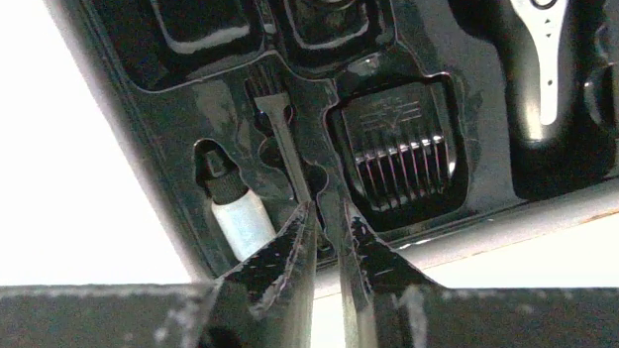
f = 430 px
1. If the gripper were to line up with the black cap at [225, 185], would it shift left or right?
left
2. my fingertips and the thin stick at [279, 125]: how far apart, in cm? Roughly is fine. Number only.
4
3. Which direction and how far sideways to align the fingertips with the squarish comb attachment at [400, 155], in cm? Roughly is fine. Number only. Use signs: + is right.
3
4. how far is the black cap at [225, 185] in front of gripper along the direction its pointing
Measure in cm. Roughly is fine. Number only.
2
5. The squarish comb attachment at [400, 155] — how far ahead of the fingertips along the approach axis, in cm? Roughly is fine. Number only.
4
